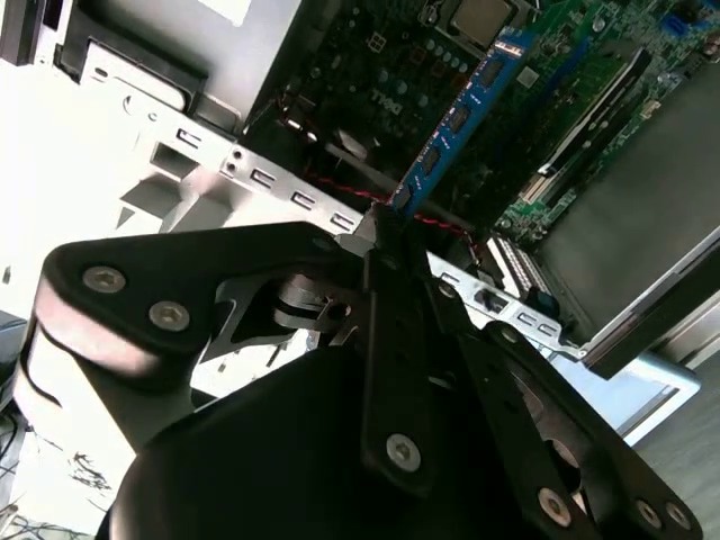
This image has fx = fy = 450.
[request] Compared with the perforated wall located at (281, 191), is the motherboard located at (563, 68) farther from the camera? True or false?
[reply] True
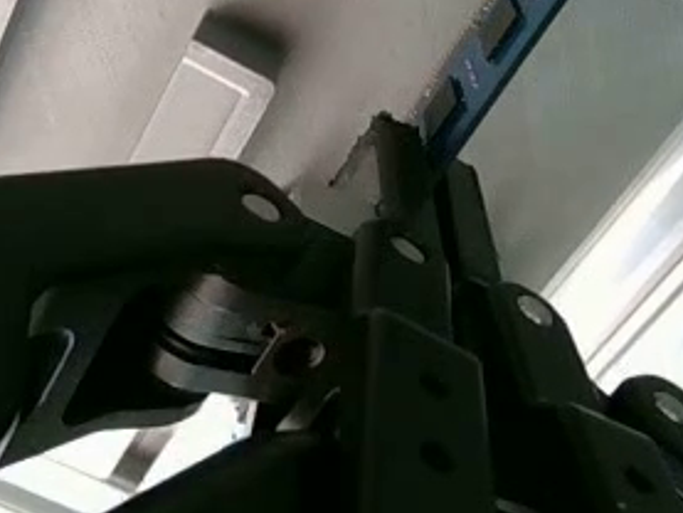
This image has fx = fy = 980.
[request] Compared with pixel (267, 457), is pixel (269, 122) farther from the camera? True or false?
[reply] True
